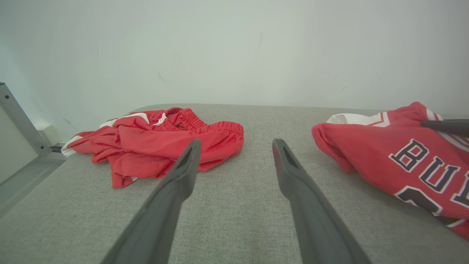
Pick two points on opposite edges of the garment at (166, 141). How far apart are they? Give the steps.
Real size ≈ 23.2 cm
Edge pixels: (91, 157), (242, 127)
Apparent size = √((242 - 91)² + (157 - 127)²) = 154 px
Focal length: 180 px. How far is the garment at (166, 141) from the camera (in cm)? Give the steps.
Distance from the camera = focal length × real size / apparent size = 180 × 23.2 / 154 = 27.1 cm
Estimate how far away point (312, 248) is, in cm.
6.1
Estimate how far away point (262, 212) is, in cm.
19.4
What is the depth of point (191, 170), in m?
0.088
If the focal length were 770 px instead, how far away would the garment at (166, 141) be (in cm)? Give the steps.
Distance from the camera = focal length × real size / apparent size = 770 × 23.2 / 154 = 116.0 cm
